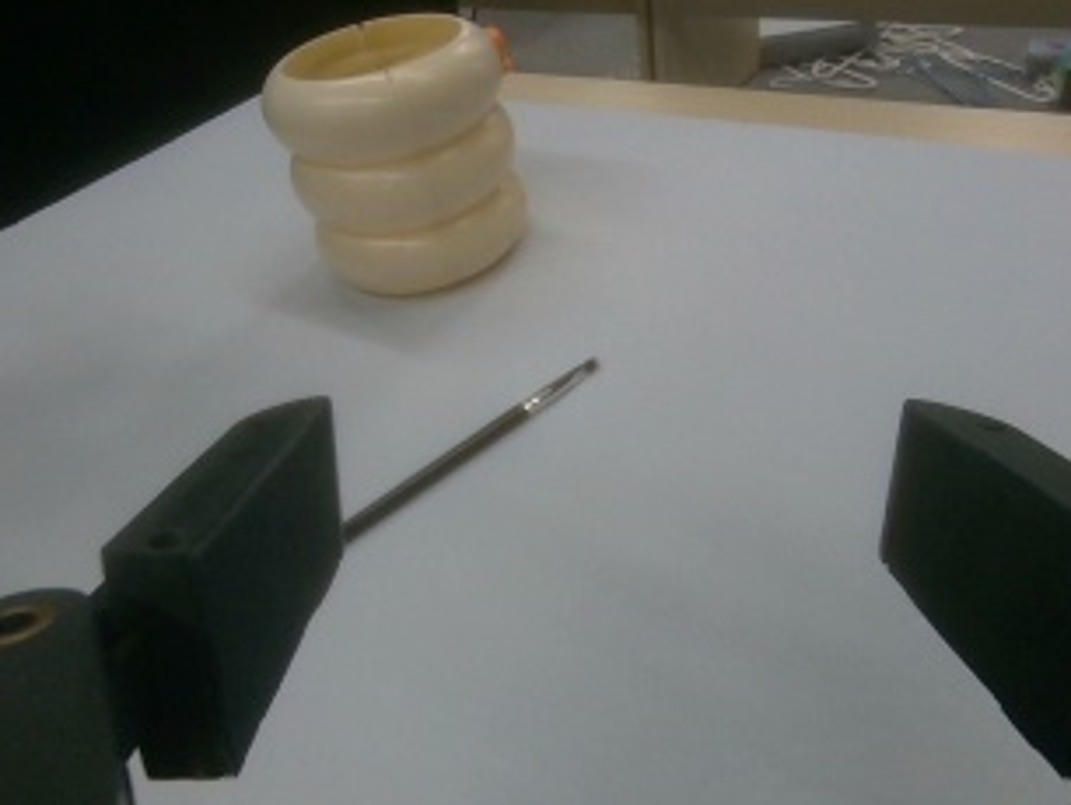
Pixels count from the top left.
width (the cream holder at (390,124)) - 10 centimetres
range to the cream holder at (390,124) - 30 centimetres
